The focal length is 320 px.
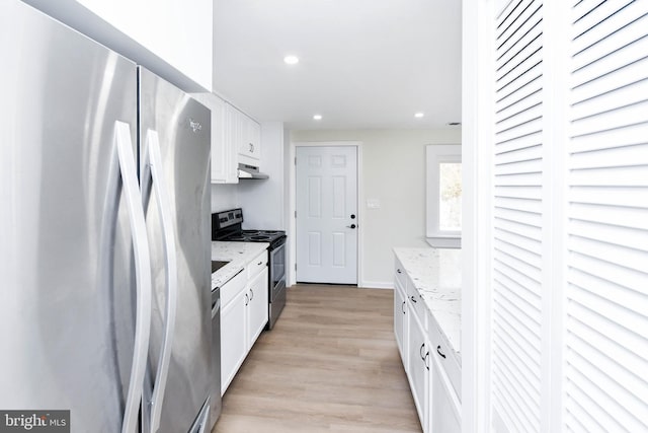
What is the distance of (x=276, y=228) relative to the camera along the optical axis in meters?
4.12

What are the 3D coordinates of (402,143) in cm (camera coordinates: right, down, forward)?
(111, -103, 453)

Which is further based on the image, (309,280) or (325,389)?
(309,280)

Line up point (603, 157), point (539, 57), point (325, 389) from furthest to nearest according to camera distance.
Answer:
point (325, 389)
point (539, 57)
point (603, 157)

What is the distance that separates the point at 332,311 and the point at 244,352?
147 centimetres

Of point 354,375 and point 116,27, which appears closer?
point 116,27

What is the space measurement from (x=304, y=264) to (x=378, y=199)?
1.46 metres

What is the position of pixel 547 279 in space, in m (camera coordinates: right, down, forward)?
(0.40, 0.11, 0.57)

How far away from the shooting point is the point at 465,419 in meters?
0.96

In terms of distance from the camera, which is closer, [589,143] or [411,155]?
[589,143]

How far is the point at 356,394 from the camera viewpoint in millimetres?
2184

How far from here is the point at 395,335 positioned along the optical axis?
2807mm

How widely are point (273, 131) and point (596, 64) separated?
12.6 ft

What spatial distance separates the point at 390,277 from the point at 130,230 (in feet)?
13.8

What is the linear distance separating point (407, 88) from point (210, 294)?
91.3 inches

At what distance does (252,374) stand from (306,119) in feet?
9.24

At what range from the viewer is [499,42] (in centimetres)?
77

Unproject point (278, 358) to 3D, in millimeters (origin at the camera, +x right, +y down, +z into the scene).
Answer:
(-373, 1172, 2654)

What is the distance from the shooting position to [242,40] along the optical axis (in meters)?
1.86

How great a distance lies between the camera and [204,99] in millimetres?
2518

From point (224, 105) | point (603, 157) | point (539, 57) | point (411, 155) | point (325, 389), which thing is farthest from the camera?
point (411, 155)

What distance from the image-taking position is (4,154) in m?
0.50

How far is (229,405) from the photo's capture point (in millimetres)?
2057
